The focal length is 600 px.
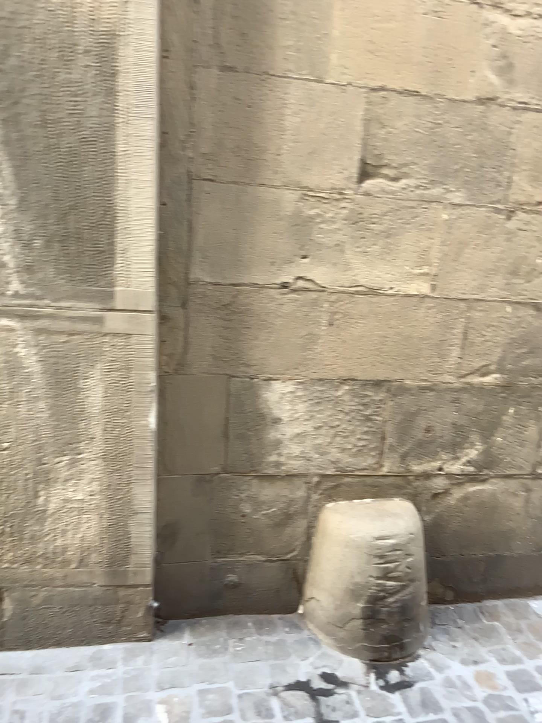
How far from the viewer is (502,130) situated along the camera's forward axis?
6.27 ft

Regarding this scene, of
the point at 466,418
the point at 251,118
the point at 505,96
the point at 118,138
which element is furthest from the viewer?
the point at 466,418

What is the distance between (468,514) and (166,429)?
3.84ft

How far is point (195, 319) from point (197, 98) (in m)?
0.64

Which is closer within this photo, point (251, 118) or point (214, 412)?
point (251, 118)

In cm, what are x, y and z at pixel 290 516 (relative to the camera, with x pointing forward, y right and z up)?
(212, 7, -55)

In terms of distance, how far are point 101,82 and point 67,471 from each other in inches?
43.8

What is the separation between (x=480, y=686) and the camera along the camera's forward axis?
1.92 meters

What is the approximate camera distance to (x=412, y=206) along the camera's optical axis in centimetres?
192

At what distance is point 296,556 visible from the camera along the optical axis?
2.17m

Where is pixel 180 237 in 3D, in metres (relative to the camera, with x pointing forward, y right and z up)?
(1.82, -0.28, 0.37)

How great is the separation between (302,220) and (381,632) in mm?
1375

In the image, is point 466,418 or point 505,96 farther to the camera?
point 466,418

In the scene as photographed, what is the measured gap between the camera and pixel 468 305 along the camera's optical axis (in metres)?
2.04

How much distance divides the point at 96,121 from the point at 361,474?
4.61 ft

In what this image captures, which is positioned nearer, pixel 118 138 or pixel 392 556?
pixel 118 138

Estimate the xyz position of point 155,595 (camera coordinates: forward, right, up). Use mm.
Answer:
(2086, -406, -821)

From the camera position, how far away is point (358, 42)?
177cm

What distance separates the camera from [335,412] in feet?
6.74

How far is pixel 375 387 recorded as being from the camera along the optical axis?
2.06 m

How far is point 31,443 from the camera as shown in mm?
1796

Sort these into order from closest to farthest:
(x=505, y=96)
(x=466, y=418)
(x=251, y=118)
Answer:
1. (x=251, y=118)
2. (x=505, y=96)
3. (x=466, y=418)

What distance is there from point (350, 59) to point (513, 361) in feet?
3.77
